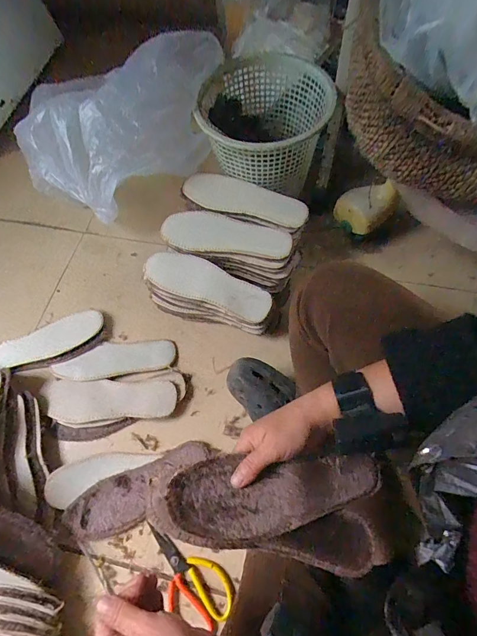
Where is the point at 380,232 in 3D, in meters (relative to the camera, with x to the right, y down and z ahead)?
(0.311, -0.187, 0.754)

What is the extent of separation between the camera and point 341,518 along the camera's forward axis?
1.230 feet

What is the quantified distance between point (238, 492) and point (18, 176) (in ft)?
3.520

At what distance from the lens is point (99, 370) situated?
0.672 metres

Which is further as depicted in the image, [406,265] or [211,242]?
[406,265]

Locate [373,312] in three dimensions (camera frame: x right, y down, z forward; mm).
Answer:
(171, -7, 438)

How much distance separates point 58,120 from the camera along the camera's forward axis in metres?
0.581

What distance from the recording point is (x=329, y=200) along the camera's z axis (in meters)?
0.821

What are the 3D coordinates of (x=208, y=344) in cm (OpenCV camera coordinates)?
(-5.9, 5.3, 68.7)

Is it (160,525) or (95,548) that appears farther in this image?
(95,548)

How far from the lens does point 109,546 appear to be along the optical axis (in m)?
0.563

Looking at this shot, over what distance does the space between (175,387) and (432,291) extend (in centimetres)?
58.0

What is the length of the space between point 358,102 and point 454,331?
0.333 m

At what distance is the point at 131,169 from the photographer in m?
0.595

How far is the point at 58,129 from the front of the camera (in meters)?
0.586

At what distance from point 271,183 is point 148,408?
48.8cm

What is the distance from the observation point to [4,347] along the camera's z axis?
0.694m

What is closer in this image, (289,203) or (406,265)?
(289,203)

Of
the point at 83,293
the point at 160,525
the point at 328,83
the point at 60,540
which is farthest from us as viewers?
the point at 83,293

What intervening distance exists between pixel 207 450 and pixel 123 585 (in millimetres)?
233

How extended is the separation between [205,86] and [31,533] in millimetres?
783

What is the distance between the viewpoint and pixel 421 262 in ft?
2.542

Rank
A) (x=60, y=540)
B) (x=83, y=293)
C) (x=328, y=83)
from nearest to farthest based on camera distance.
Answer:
(x=60, y=540) → (x=328, y=83) → (x=83, y=293)
